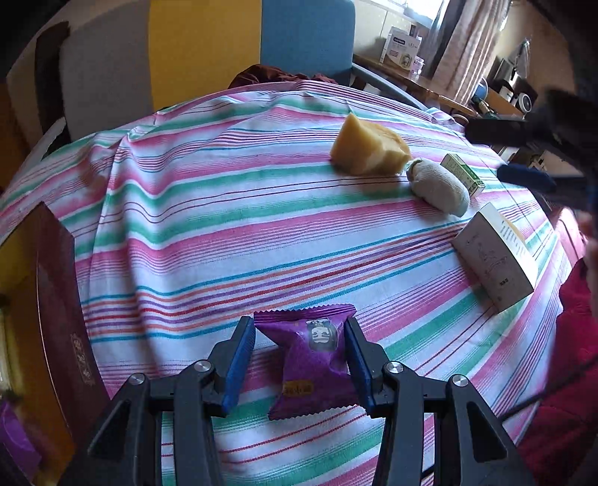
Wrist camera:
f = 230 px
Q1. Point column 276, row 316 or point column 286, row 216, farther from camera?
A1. Point column 286, row 216.

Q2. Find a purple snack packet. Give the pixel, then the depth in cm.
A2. column 313, row 356, 9.8 cm

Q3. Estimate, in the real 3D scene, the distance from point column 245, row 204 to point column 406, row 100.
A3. Roughly 68.4 cm.

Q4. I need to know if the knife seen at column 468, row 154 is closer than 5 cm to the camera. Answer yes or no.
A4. I'd need a view that shows the knife, and this one doesn't.

